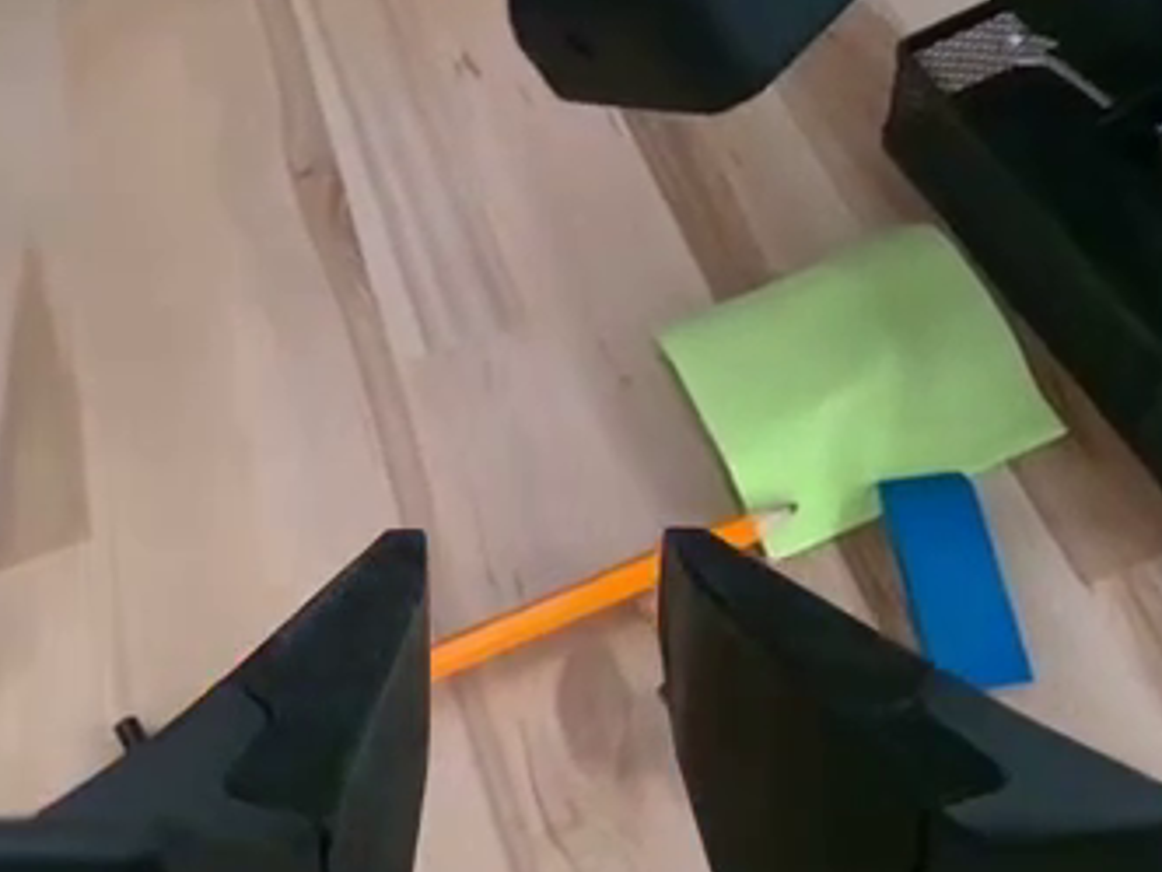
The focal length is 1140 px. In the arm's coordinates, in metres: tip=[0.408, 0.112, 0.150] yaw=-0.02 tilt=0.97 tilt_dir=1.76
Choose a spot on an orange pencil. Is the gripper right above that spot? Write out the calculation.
Orange pencil: at (512, 632)
Spot straight below the gripper: (720, 866)
Gap right in the image ≈ -0.040 m
Gap up in the image ≈ 0.050 m
Image right, in the arm's axes = (cos(yaw), sin(yaw)) = (cos(-0.02), sin(-0.02)) = (1.000, -0.020)
Image up, in the arm's axes = (-sin(yaw), cos(yaw)) = (0.020, 1.000)
Move = gap right × image right + gap up × image up = -0.040 × (1.000, -0.020) + 0.050 × (0.020, 1.000) = (-0.039, 0.051) m
Goal = tip + move = (0.408, 0.112) + (-0.039, 0.051) = (0.369, 0.163) m
Length of the move = √((-0.039)² + 0.051²) = 0.064 m
Lined up (within 0.02 m)? 0.064 ≥ 0.02, so no
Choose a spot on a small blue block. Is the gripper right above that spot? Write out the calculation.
Small blue block: at (932, 513)
Spot straight below the gripper: (720, 866)
Gap right in the image ≈ 0.056 m
Gap up in the image ≈ 0.071 m
Image right, in the arm's axes = (cos(yaw), sin(yaw)) = (cos(-0.02), sin(-0.02)) = (1.000, -0.020)
Image up, in the arm's axes = (-sin(yaw), cos(yaw)) = (0.020, 1.000)
Move = gap right × image right + gap up × image up = 0.056 × (1.000, -0.020) + 0.071 × (0.020, 1.000) = (0.057, 0.070) m
Goal = tip + move = (0.408, 0.112) + (0.057, 0.070) = (0.465, 0.182) m
Length of the move = √(0.057² + 0.070²) = 0.090 m
Lined up (within 0.02 m)? 0.090 ≥ 0.02, so no
